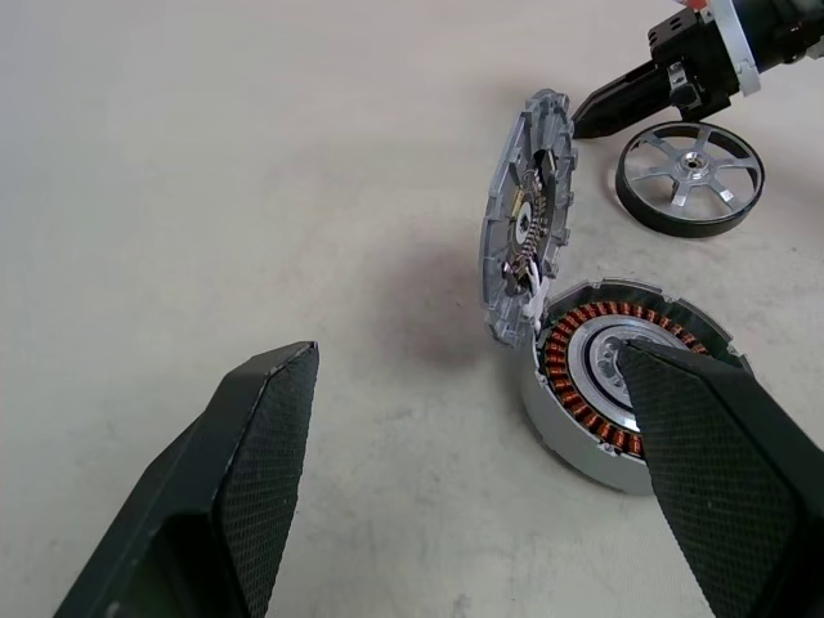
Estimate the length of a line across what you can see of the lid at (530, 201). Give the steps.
Physical size ≈ 7.6 cm
Opposite edges: (503, 343), (552, 92)
Apparent size = √((552 - 503)² + (343 - 92)²) = 256 px
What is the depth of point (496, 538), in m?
0.169
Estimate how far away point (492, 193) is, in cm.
13.0
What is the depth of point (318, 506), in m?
0.170
